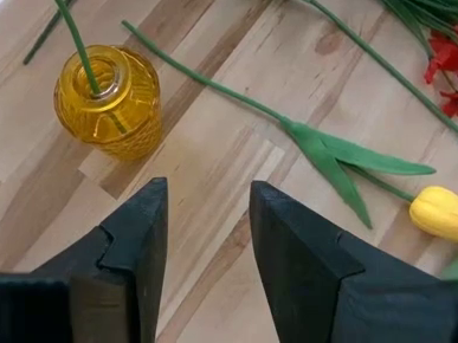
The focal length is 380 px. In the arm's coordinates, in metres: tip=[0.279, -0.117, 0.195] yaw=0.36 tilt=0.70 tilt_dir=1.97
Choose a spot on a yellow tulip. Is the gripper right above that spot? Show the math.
Yellow tulip: at (447, 214)
Going straight down, the gripper lands at: (201, 247)
Offset right in the picture ≈ 0.166 m
Offset up in the picture ≈ 0.018 m
Picture right, in the arm's axes = (cos(yaw), sin(yaw)) = (cos(0.36), sin(0.36)) = (0.936, 0.352)
Picture up, in the arm's axes = (-sin(yaw), cos(yaw)) = (-0.352, 0.936)
Move = offset right · picture right + offset up · picture up = 0.166 · (0.936, 0.352) + 0.018 · (-0.352, 0.936) = (0.149, 0.075) m
Target = tip + move = (0.279, -0.117) + (0.149, 0.075) = (0.428, -0.042) m
Length of the move = √(0.149² + 0.075²) = 0.167 m
Lined up (within 0.02 m)? 0.167 ≥ 0.02, so no
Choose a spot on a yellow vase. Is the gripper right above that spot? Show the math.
Yellow vase: at (108, 104)
Going straight down, the gripper lands at: (201, 247)
Offset right in the picture ≈ -0.059 m
Offset up in the picture ≈ 0.080 m
Picture right, in the arm's axes = (cos(yaw), sin(yaw)) = (cos(0.36), sin(0.36)) = (0.936, 0.352)
Picture up, in the arm's axes = (-sin(yaw), cos(yaw)) = (-0.352, 0.936)
Move = offset right · picture right + offset up · picture up = -0.059 · (0.936, 0.352) + 0.080 · (-0.352, 0.936) = (-0.083, 0.054) m
Target = tip + move = (0.279, -0.117) + (-0.083, 0.054) = (0.196, -0.063) m
Length of the move = √((-0.083)² + 0.054²) = 0.099 m
Lined up (within 0.02 m)? 0.099 ≥ 0.02, so no
